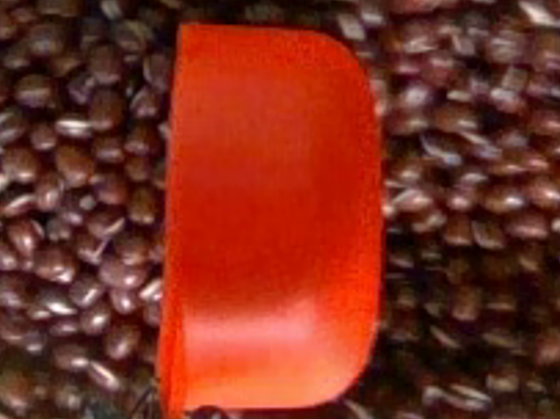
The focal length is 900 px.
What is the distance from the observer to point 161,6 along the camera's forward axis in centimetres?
14.8

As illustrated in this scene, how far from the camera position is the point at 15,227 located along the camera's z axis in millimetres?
155

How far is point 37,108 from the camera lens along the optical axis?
15.1cm

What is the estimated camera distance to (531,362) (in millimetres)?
160

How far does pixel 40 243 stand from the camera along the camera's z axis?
0.156m

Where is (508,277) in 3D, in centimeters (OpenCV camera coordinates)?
(3.9, 1.1, 16.1)

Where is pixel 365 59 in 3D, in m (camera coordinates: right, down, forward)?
(0.014, -0.025, 0.148)

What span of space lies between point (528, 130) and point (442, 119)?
0.54 inches

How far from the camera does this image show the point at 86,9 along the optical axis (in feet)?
0.487

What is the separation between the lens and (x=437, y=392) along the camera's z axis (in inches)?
6.27

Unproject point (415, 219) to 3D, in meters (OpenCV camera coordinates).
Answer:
(0.022, 0.001, 0.156)

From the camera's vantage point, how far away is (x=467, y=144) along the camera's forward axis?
152 millimetres

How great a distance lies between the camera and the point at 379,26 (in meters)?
0.147
